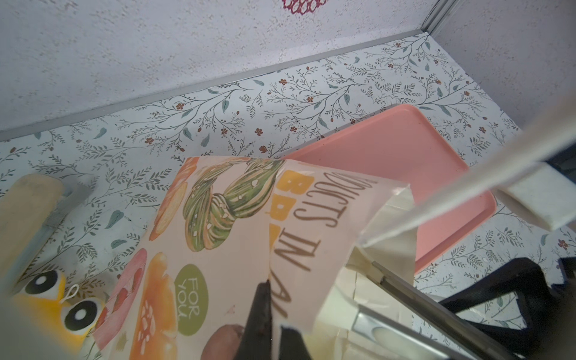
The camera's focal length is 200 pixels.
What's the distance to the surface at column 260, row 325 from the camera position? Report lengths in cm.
about 6.5 centimeters

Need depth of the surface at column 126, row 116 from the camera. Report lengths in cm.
about 40.5 centimeters

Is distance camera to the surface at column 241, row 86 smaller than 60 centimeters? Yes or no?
yes

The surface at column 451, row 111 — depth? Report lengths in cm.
about 49.1 centimeters

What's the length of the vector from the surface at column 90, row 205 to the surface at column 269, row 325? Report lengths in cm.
about 40.5 centimeters

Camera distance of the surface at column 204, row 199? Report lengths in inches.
about 6.0 inches

